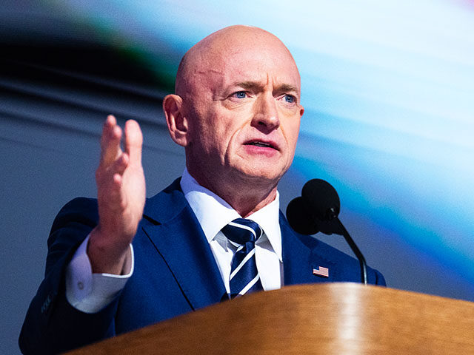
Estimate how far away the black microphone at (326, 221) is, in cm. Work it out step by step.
Opposite edges: (285, 211), (367, 273)
True size across the view ≈ 12.5 cm
Size in pixels = √((367 - 285)² + (273 - 211)²) = 103 px
Focal length ≈ 2450 px
Depth = focal length × true size / size in pixels = 2450 × 12.5 / 103 = 297.3 cm
